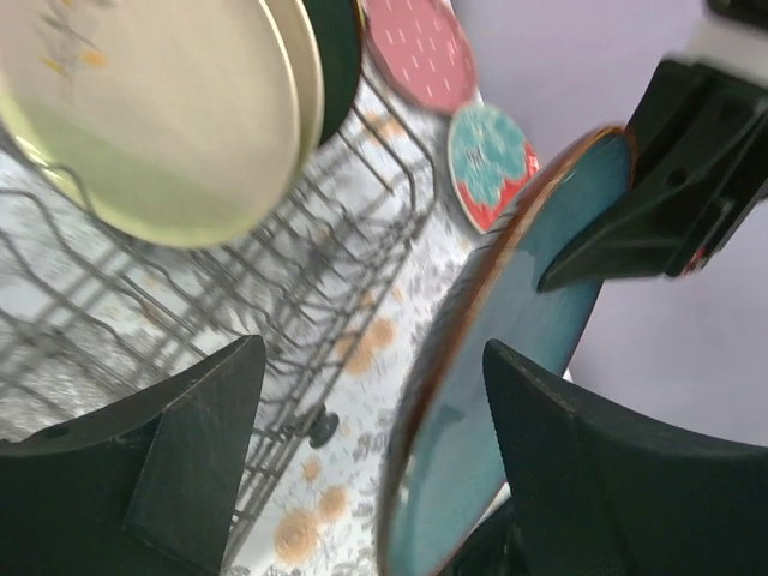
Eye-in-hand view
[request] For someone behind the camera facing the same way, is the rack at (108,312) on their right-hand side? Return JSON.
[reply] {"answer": "no"}
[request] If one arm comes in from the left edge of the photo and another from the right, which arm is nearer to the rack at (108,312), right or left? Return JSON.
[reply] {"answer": "left"}
